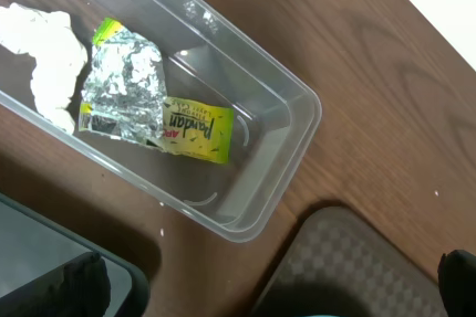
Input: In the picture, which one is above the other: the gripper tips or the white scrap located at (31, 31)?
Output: the white scrap located at (31, 31)
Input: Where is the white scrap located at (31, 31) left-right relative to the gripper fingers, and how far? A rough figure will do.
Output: left: 18 cm
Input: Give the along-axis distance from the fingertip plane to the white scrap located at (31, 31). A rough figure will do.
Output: 21 cm
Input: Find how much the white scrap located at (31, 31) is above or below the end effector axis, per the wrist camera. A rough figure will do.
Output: up: 3 cm
